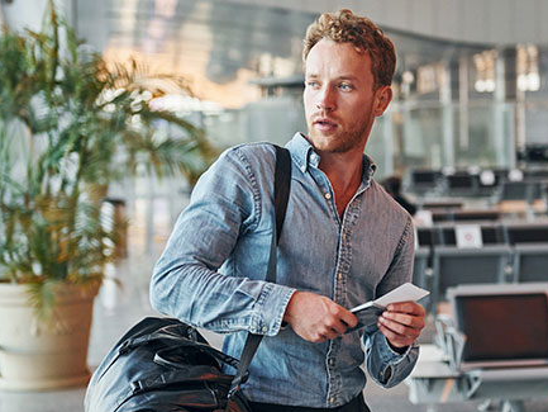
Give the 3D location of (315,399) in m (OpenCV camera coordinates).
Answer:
(0.09, 0.40, 2.07)

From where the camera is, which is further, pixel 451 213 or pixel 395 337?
pixel 451 213

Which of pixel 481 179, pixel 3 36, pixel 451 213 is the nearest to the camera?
pixel 3 36

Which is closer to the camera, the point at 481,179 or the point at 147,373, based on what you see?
the point at 147,373

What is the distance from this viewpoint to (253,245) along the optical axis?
2048 mm

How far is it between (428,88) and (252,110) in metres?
11.6

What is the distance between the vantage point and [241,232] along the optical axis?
2.05 m

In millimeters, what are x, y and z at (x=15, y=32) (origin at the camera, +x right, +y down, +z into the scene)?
(-1902, -1278, 7487)

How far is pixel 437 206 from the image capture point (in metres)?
13.5

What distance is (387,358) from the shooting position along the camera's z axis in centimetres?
215

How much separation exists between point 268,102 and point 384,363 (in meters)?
27.6

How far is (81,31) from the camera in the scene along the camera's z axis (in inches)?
1340

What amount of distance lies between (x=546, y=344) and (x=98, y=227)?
10.7ft

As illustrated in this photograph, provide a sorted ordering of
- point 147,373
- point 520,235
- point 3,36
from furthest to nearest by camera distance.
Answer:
point 520,235
point 3,36
point 147,373

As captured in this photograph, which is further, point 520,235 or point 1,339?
point 520,235

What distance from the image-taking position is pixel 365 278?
6.96ft

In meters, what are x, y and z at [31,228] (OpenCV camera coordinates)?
(-1.72, 0.16, 7.16)

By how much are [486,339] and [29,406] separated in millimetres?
3256

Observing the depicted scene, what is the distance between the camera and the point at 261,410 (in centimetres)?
206

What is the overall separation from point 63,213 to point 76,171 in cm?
62

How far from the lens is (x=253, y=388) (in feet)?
6.79

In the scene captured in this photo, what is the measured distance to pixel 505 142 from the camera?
2902 centimetres

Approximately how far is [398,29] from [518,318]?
26601 mm
